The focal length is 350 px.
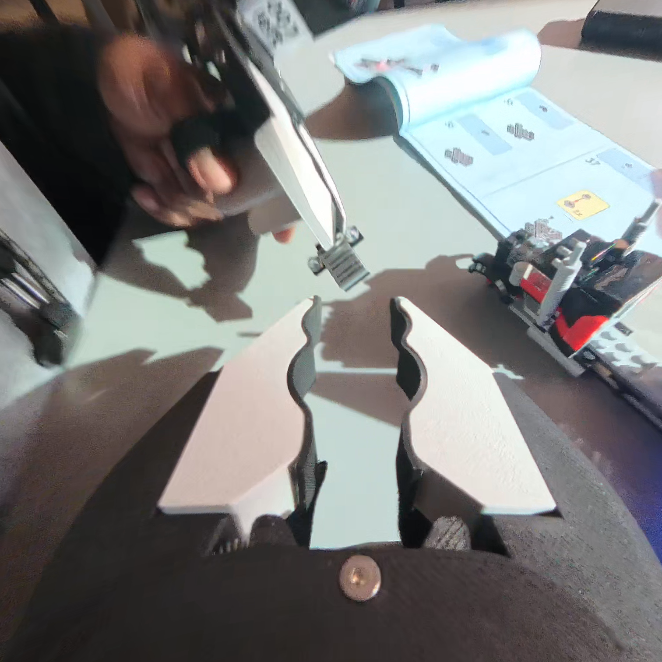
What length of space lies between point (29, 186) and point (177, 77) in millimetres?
108

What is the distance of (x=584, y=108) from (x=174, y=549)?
15.20 inches

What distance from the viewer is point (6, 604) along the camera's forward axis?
0.522 feet

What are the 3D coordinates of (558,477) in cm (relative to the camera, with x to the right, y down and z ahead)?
(4.5, 2.9, 6.5)

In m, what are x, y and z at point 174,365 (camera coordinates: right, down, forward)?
(-0.087, 0.021, 0.210)

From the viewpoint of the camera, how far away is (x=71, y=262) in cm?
24.0

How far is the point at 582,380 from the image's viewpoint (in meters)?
0.164

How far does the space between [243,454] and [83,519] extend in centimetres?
2.7

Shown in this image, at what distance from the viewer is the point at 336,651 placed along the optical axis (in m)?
0.043

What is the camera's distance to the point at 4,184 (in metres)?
0.203

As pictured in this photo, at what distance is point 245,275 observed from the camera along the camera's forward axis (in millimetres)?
238

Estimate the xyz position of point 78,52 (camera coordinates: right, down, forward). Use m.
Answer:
(-0.134, -0.150, 0.207)

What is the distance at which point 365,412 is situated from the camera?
0.176 m

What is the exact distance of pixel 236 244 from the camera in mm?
254

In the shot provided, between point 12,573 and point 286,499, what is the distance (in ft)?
0.574

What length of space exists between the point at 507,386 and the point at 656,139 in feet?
0.966

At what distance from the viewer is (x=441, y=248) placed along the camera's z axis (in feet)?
0.732

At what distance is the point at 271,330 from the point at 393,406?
8.9cm
